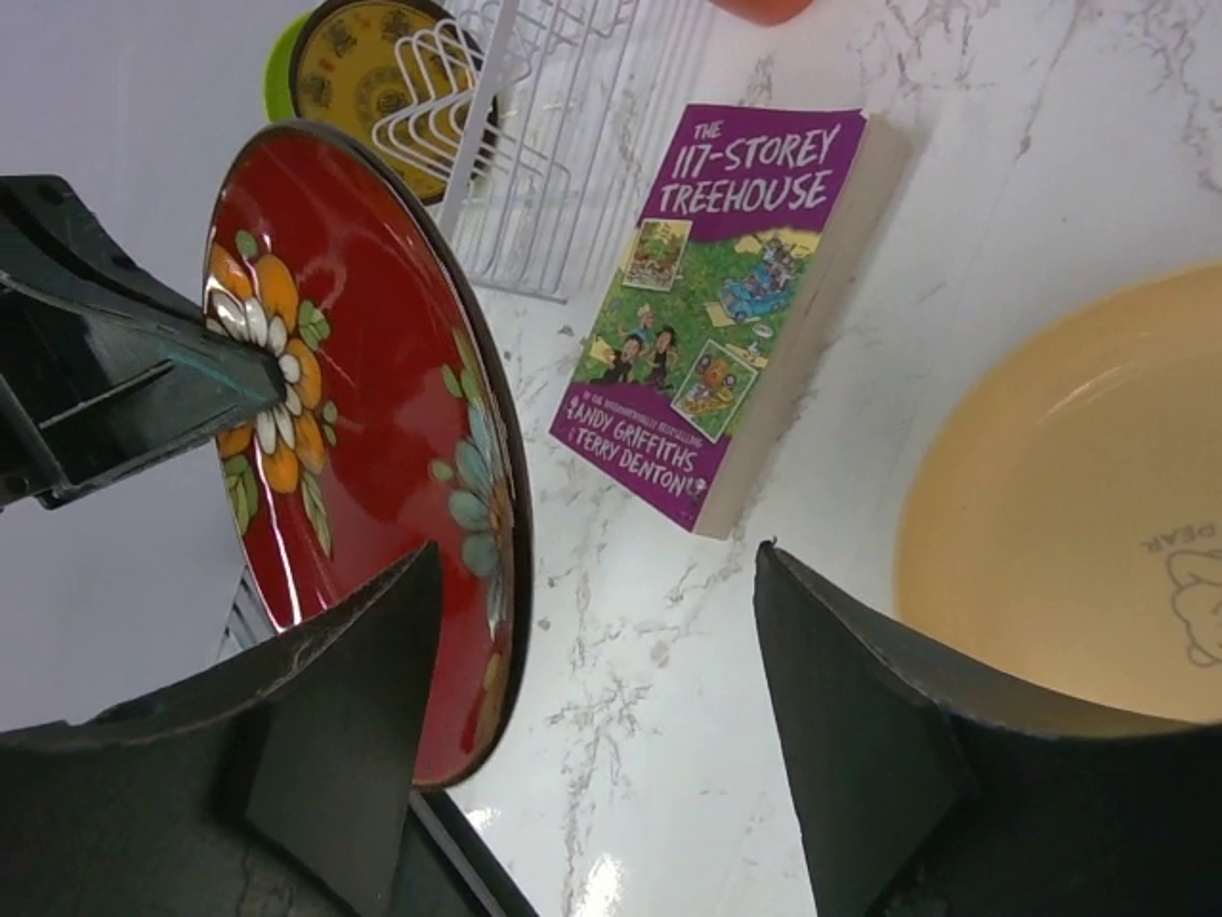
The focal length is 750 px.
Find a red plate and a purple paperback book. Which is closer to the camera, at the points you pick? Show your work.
Red plate: pixel (388, 453), depth ≈ 17.5 cm
Purple paperback book: pixel (694, 314), depth ≈ 36.9 cm
Comparison: 17.5 < 36.9
Answer: red plate
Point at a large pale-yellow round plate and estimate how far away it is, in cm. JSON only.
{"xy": [1058, 553], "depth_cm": 25.4}
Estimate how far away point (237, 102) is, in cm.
66.4
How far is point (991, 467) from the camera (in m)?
0.27
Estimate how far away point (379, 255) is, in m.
0.15
